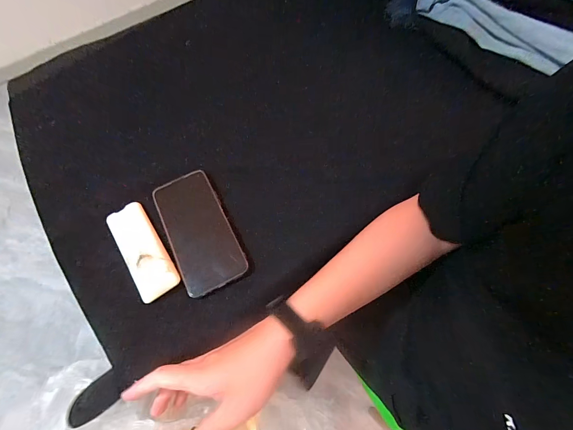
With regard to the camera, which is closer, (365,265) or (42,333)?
(365,265)

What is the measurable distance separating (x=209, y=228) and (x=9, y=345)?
1220 mm

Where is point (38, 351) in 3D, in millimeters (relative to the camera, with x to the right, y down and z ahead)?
(-885, 489, 1014)

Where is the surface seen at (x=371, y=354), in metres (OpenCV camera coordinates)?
(0.136, 0.224, 0.454)

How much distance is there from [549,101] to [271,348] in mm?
501

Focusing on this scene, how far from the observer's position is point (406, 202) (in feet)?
1.198

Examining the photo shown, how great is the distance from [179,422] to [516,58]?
66.3 cm

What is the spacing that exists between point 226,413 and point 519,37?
621 mm

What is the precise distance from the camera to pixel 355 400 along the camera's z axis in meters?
0.920

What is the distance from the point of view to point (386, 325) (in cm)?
46.2

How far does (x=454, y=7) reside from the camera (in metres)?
0.458

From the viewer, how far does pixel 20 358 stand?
1017 millimetres

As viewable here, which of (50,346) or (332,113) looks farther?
(50,346)

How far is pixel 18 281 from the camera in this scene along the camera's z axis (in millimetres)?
1098

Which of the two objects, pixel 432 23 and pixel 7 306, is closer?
pixel 432 23

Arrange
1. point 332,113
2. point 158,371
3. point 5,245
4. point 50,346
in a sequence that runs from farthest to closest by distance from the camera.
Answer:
point 5,245
point 50,346
point 332,113
point 158,371

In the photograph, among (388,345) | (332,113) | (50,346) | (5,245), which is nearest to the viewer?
(388,345)

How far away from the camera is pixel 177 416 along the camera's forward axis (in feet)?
1.027

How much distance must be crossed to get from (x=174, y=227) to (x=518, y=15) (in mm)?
568

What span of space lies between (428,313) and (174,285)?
383 mm

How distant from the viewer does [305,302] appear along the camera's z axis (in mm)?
294

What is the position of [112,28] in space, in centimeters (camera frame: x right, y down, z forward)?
(-113.3, -121.9, 185.4)

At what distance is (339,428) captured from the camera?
87.8cm
